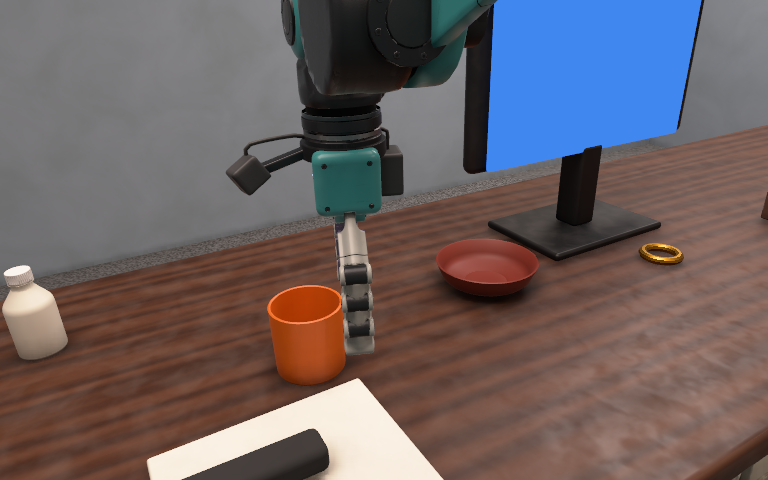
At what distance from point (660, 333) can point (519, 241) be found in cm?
37.1

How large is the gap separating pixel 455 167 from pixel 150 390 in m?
3.207

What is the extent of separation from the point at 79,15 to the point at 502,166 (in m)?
2.306

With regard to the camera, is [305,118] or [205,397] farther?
[205,397]

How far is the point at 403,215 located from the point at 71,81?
2022mm

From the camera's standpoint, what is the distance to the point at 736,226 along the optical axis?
1197mm

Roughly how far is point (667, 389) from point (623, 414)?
0.291 feet

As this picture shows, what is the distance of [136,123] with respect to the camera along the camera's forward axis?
268.4cm

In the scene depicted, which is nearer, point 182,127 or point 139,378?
point 139,378

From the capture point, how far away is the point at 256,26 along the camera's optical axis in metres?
2.800

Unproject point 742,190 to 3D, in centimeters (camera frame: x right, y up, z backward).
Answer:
(94.4, 13.0, -140.8)

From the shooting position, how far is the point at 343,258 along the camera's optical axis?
408 mm

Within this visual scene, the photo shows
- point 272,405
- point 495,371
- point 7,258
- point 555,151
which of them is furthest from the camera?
point 7,258

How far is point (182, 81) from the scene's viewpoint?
107.06 inches

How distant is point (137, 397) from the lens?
0.735 meters

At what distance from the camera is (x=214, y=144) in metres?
2.905

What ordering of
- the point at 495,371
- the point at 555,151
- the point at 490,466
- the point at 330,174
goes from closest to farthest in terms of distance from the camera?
the point at 330,174 < the point at 490,466 < the point at 495,371 < the point at 555,151

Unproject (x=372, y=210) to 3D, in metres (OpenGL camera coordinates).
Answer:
(-0.009, 0.023, -0.416)

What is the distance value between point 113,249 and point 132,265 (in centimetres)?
14.8

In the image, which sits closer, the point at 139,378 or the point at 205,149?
the point at 139,378

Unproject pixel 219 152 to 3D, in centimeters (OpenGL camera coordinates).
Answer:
(-90.2, 48.0, -293.2)

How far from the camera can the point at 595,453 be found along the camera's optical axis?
620 millimetres

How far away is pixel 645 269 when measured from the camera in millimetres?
1026
